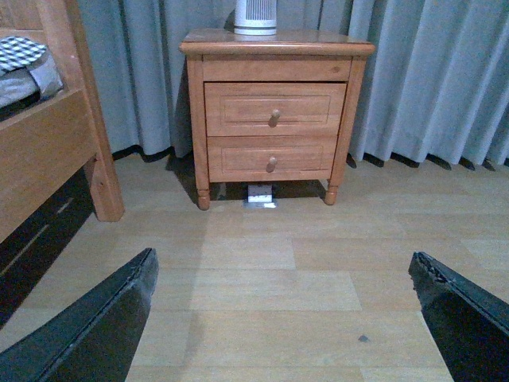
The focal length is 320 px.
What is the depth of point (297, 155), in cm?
93.7
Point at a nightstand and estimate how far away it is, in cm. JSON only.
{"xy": [274, 99], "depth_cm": 84.9}
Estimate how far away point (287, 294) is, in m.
0.741
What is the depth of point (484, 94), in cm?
112.7
